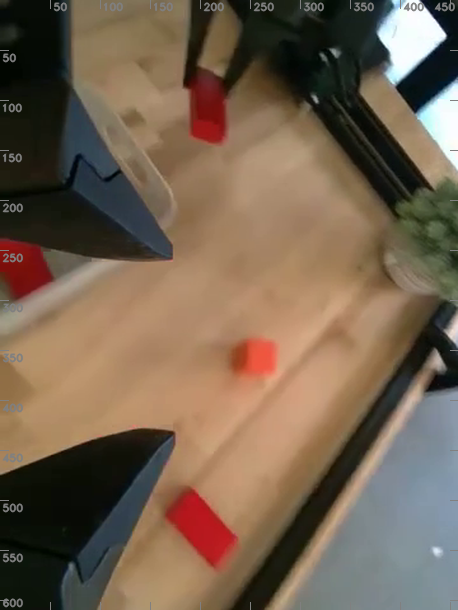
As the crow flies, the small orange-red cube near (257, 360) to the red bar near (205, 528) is 0.146 m.
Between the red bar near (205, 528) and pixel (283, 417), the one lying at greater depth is pixel (283, 417).
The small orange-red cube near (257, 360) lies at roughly 0.376 m from the camera.
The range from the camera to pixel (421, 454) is 1.607 m.
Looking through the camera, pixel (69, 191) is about 0.061 m away.
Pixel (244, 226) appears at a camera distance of 0.447 m.
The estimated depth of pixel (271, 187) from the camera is 0.478 m.
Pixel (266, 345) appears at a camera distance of 0.384 m.
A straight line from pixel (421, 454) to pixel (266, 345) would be 1.524 m long.
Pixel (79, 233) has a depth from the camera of 0.081 m.
